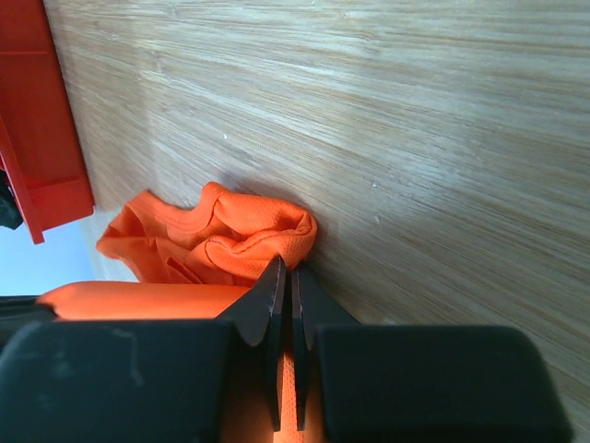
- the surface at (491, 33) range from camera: 7.4 cm.
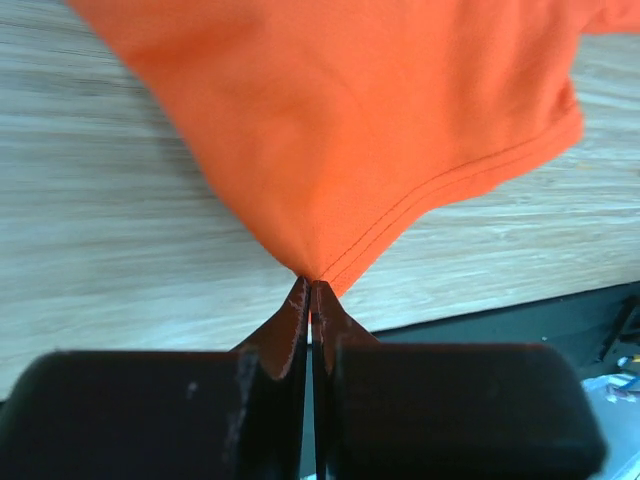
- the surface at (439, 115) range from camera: 16.7 cm.
